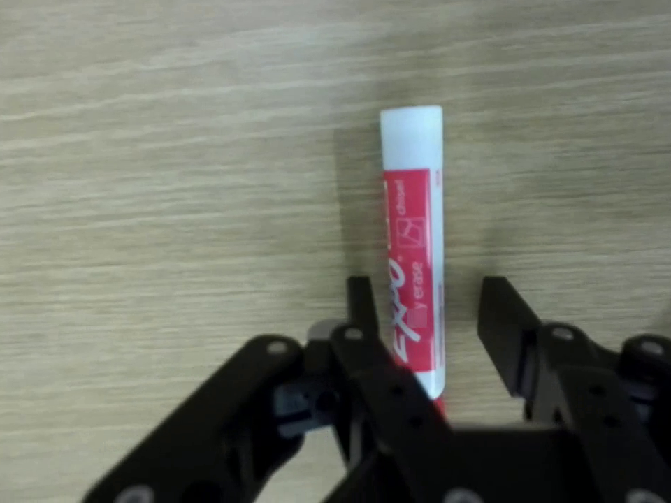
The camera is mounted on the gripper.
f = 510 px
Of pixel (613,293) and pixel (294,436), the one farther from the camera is pixel (613,293).
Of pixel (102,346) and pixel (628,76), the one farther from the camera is pixel (102,346).
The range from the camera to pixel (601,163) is 157 millimeters.
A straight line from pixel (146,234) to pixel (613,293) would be 152 millimeters long.
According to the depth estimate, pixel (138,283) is 172 millimeters from the camera.
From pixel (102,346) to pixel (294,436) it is 91 millimeters.
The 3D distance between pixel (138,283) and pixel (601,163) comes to 153 millimeters.
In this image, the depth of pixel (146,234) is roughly 168 millimeters.
